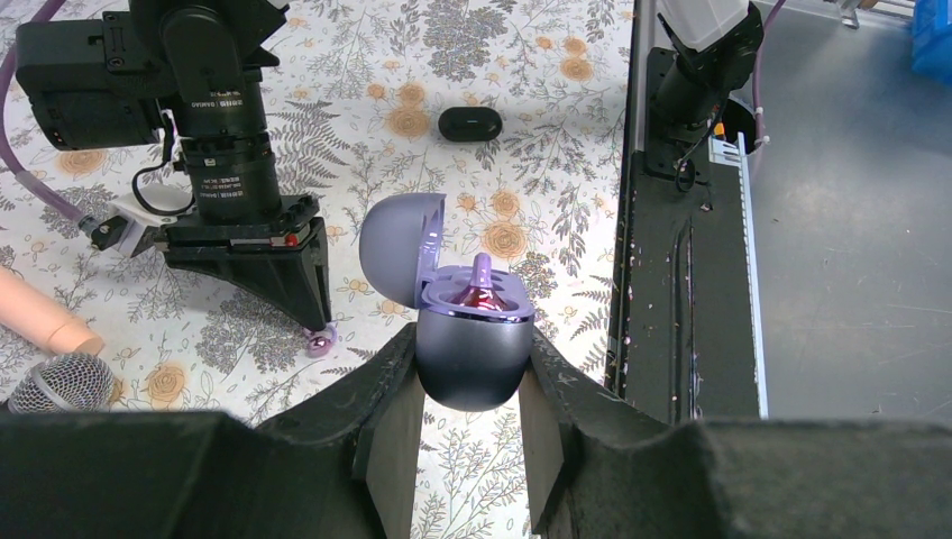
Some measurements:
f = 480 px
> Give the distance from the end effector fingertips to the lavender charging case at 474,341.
46 mm.
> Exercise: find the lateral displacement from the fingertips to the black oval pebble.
Left 6 mm.
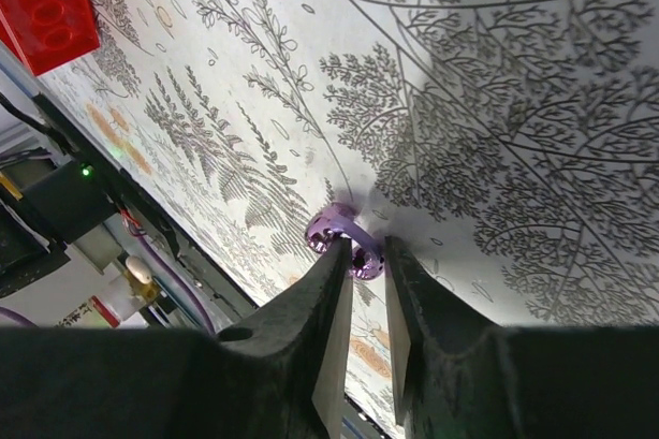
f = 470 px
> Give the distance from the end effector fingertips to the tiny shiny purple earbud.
13 mm.
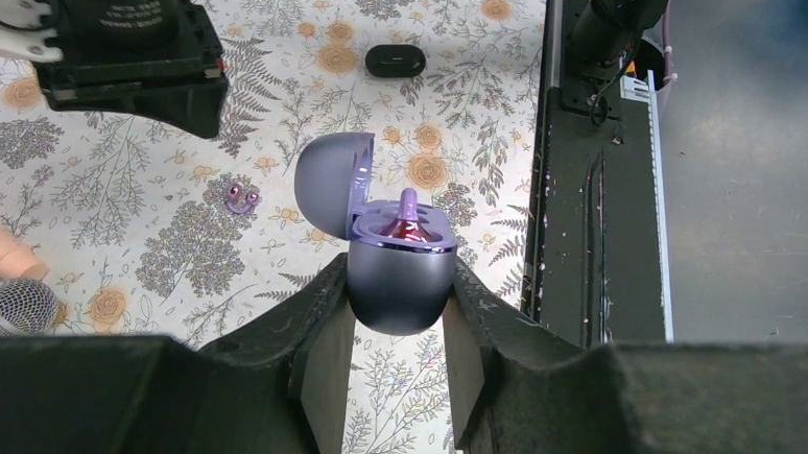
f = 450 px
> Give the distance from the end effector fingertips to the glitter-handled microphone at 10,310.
335 mm.
